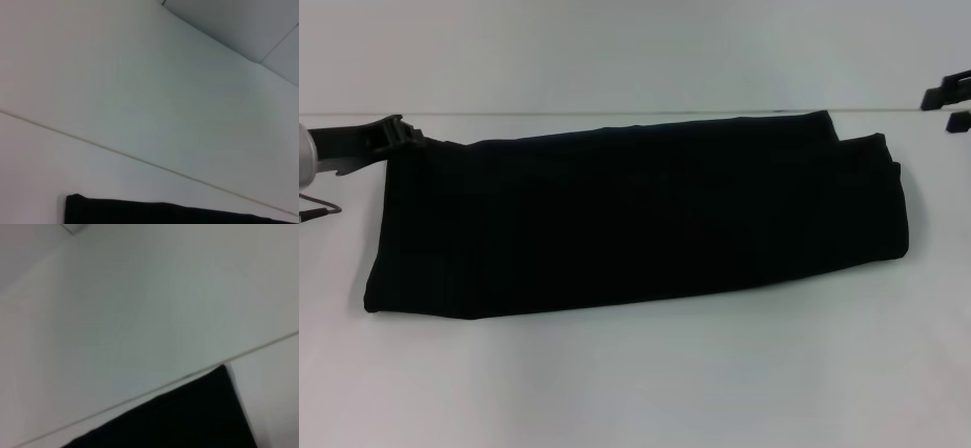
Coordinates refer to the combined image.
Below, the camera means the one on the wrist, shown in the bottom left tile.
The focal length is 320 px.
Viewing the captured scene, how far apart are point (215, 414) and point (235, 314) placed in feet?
0.424

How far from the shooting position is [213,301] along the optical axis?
44.0cm

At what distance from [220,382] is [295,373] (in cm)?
8.2

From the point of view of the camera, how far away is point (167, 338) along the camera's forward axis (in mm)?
463

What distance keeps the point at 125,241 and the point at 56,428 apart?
39.9 cm

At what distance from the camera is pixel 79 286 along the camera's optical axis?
0.720m

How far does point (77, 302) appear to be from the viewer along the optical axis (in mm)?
692

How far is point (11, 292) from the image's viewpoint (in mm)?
983

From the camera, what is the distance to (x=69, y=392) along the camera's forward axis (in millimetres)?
556

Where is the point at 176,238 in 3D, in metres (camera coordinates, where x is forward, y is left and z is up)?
(0.567, -0.048, 0.172)

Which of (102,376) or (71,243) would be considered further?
(71,243)

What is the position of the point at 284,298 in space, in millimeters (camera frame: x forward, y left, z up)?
(372, -156, 43)

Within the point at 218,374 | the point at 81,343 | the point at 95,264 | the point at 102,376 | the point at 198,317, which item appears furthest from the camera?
the point at 95,264

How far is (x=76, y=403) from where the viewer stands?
1.737 feet

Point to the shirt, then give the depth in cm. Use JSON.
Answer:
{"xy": [178, 427], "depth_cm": 37.7}

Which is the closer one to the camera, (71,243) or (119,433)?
(119,433)

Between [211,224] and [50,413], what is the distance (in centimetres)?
42.1

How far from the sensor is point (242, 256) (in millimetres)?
445
